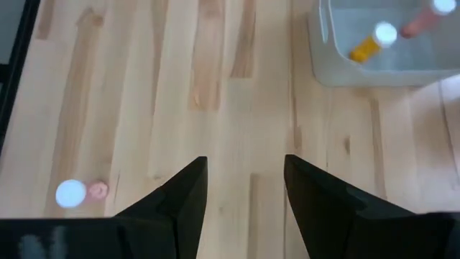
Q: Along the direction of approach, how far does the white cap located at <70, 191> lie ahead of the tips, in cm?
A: 9.8 cm
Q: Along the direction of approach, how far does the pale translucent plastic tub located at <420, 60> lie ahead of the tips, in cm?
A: 24.9 cm
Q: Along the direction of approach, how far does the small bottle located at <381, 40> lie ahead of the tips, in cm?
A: 19.7 cm
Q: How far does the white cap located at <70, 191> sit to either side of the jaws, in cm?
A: left by 16.7 cm
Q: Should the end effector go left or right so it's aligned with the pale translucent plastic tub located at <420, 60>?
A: right
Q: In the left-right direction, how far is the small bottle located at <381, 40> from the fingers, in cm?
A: right by 17.0 cm
